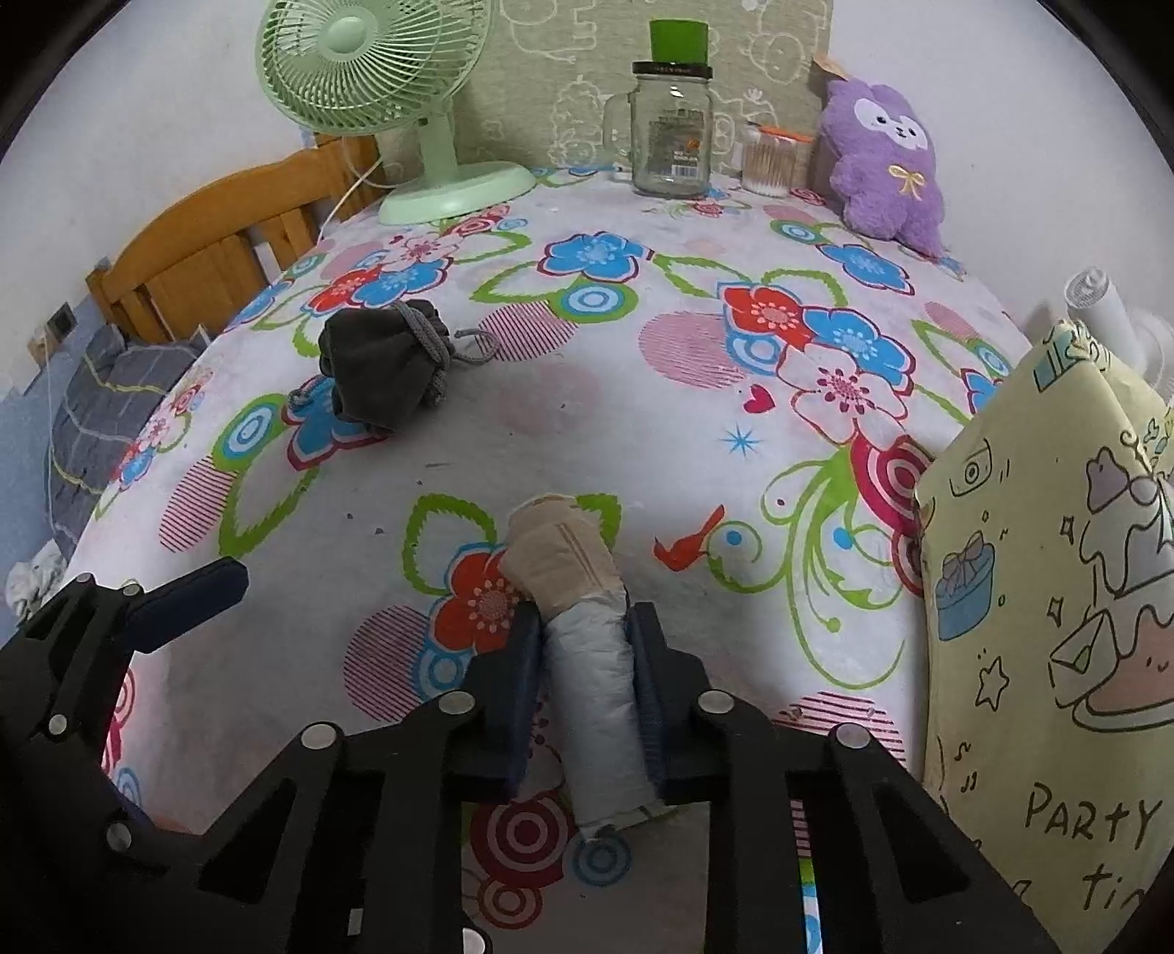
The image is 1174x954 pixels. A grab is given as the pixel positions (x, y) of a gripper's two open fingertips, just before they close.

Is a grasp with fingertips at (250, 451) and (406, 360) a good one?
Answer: No

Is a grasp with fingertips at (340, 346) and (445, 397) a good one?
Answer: Yes

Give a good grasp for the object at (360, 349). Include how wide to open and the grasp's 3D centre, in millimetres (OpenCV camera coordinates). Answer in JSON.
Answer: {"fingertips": [[311, 416], [475, 331]], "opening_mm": 81, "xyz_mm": [-81, -56, 175]}

